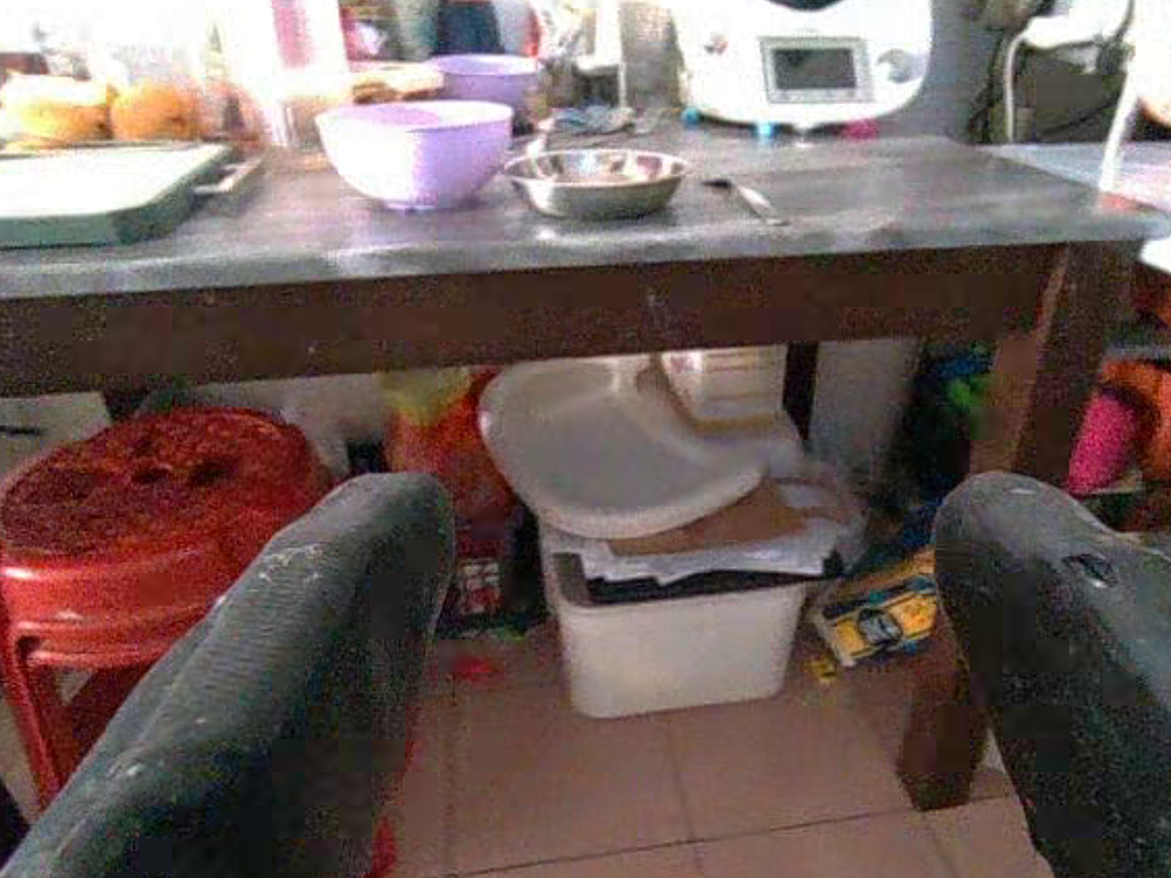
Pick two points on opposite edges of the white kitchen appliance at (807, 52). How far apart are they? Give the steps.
True size ≈ 27.0 cm
Edge pixels: (682, 52), (929, 52)
Size in the image = 929 − 682 = 247 px
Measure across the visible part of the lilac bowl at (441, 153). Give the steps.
True size ≈ 12.4 cm
Edge pixels: (331, 161), (507, 149)
Size in the image = √((507 − 331)² + (161 − 149)²) = 176 px
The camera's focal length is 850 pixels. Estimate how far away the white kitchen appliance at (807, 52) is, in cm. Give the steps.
Depth = focal length × true size / size in the image = 850 × 27.0 / 247 = 92.9 cm
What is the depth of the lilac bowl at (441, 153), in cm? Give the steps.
Depth = focal length × true size / size in the image = 850 × 12.4 / 176 = 59.9 cm
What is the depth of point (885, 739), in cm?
109.0
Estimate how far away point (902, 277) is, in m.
0.613
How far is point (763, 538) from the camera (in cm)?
102.2
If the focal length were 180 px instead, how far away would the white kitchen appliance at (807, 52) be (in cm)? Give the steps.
Depth = focal length × true size / size in the image = 180 × 27.0 / 247 = 19.7 cm
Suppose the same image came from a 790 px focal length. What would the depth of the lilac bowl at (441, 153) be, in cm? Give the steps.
Depth = focal length × true size / size in the image = 790 × 12.4 / 176 = 55.7 cm
